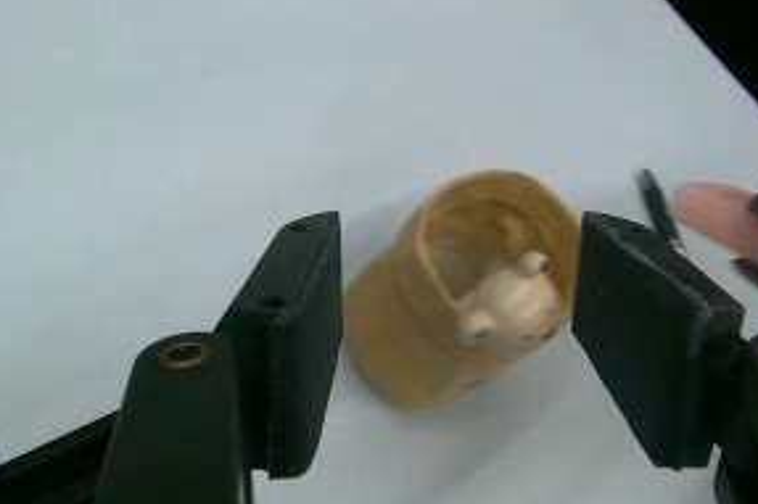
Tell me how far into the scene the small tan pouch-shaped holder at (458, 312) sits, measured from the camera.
That's 18.4cm.
